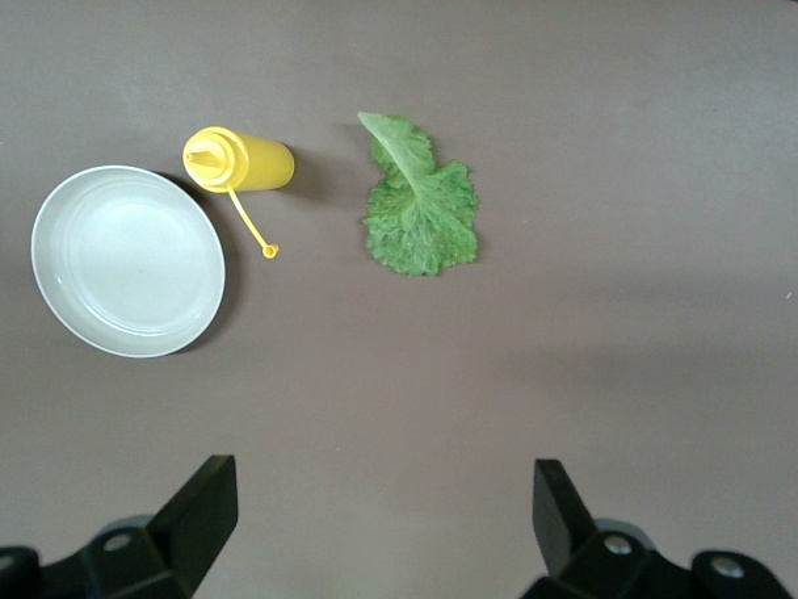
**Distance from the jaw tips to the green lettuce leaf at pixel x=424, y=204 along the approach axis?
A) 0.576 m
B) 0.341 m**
B

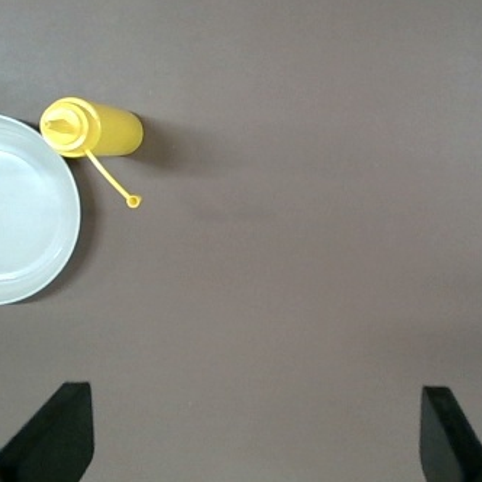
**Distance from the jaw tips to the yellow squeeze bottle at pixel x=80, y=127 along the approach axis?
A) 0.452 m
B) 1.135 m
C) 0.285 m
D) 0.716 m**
C

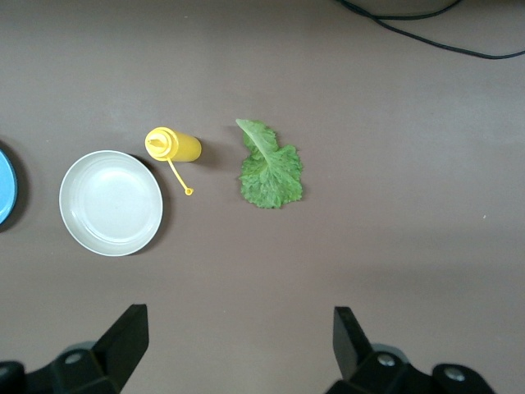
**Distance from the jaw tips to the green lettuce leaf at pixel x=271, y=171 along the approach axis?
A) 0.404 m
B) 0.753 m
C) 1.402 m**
A

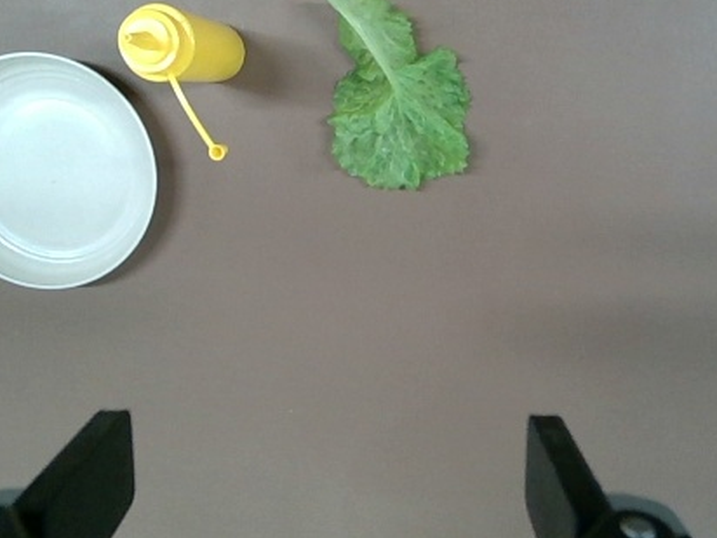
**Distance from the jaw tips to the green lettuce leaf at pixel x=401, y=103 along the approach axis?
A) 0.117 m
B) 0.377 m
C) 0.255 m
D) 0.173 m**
B

